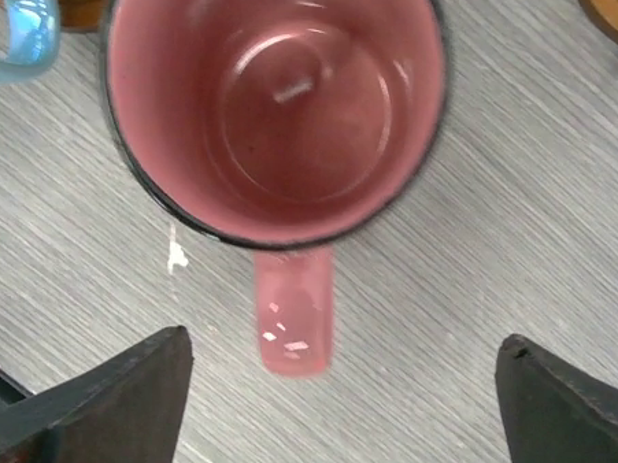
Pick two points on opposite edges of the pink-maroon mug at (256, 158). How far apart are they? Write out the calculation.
Real size ≈ 7.4 cm
Edges: (126, 158), (425, 158)
Size in the image = 425 - 126 = 299 px
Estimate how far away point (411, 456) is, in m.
0.294
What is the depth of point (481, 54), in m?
0.263
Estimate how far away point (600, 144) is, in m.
0.270
